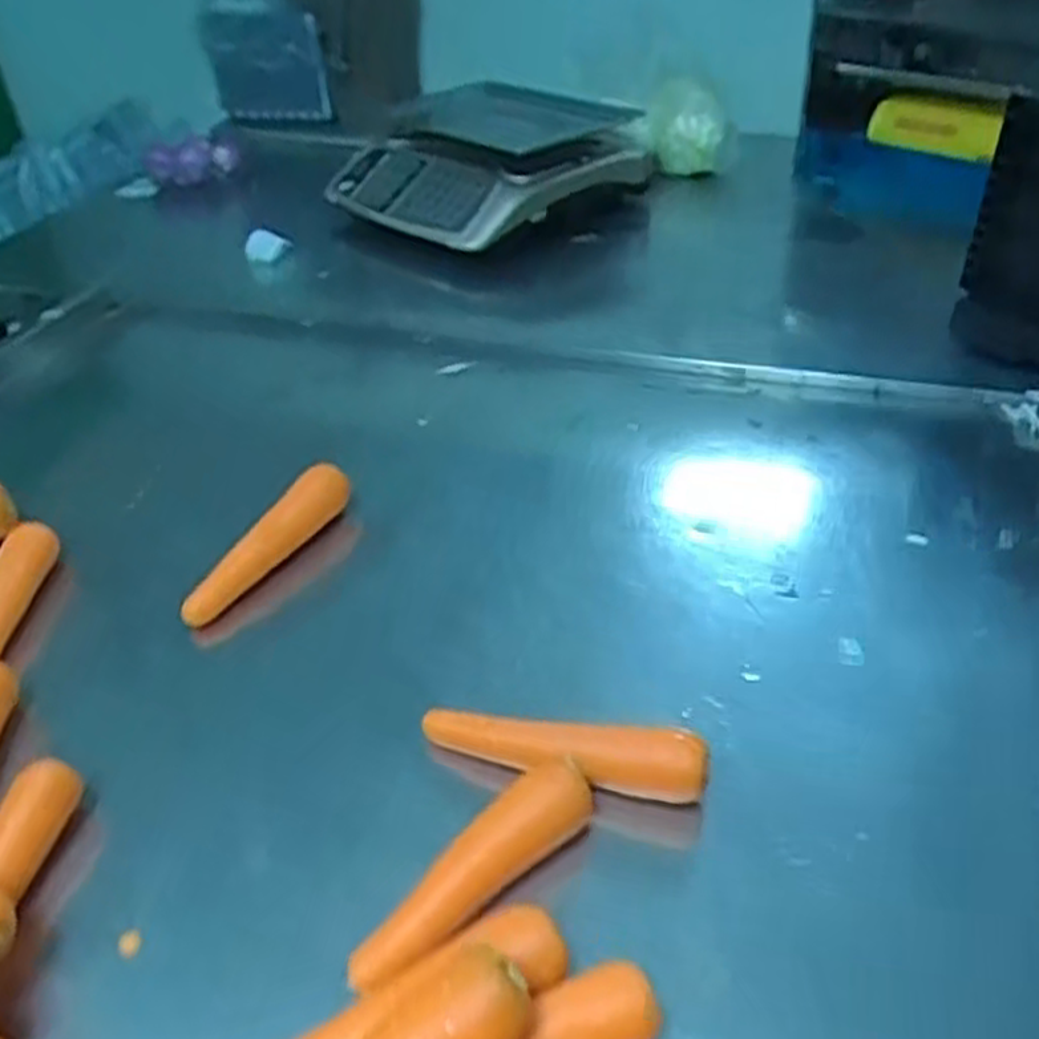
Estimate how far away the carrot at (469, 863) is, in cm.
54.7
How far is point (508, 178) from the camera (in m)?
1.34
